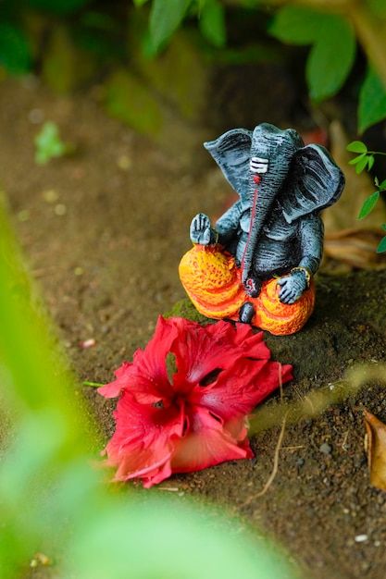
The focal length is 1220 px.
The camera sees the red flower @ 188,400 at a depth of 0.634 m.
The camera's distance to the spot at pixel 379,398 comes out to 0.643 m.
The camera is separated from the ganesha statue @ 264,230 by 0.654 m.
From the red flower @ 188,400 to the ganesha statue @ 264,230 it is 0.100 m.
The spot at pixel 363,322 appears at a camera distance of 0.680 m.
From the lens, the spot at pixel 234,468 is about 0.621 m away.
